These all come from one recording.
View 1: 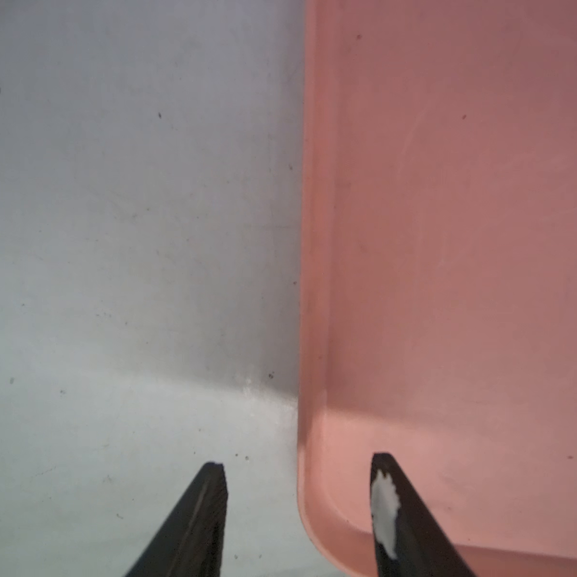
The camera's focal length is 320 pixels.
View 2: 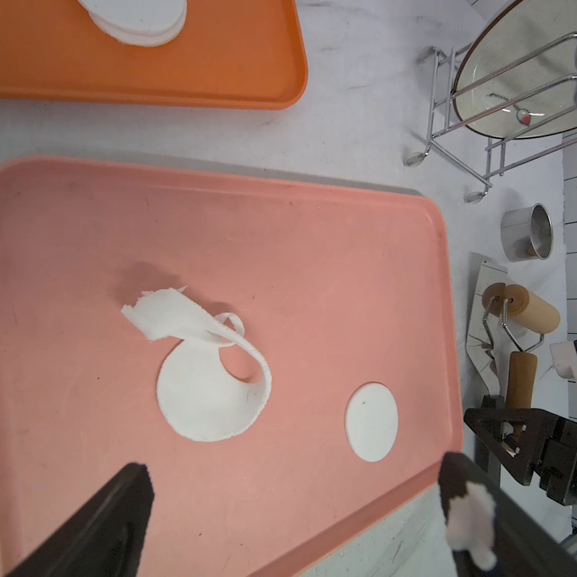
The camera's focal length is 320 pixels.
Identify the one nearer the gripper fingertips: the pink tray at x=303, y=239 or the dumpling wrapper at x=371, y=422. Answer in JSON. {"result": "pink tray"}
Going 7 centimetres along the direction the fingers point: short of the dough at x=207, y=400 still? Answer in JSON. {"result": true}
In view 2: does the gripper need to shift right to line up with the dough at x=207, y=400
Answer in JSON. {"result": false}
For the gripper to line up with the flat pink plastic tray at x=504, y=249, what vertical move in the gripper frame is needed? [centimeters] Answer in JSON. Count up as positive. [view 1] {"up_cm": 5.2}
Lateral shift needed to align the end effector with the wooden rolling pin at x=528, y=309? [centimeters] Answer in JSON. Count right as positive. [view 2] {"right_cm": 30.4}
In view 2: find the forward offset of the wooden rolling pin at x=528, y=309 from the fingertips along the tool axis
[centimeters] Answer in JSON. {"result_cm": 27.3}
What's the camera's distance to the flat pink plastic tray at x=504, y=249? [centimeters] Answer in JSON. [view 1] {"result_cm": 10.2}
